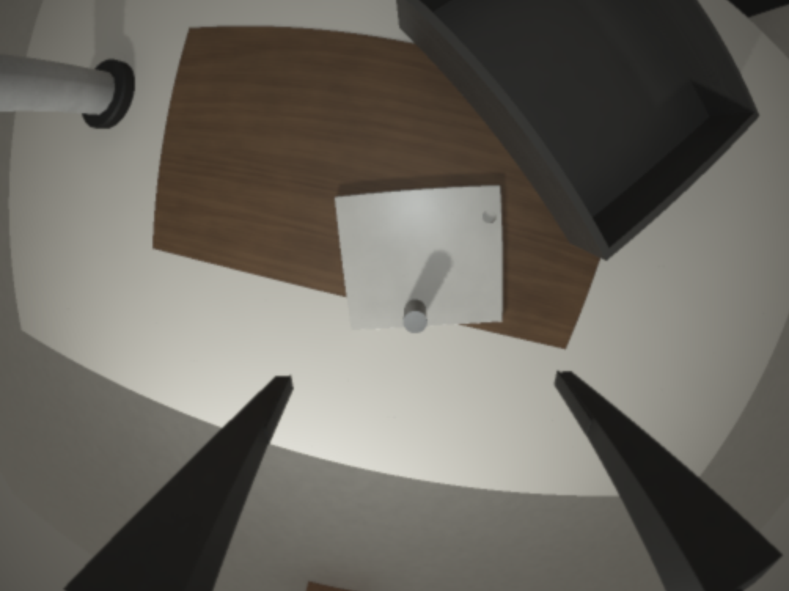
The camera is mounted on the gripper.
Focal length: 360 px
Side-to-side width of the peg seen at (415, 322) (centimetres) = 2.2
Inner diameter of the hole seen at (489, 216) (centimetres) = 1.4
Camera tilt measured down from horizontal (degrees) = 71
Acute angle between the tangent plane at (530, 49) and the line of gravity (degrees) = 90
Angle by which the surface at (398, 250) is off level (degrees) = 0
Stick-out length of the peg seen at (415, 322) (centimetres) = 3.3
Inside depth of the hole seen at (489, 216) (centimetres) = 0.4
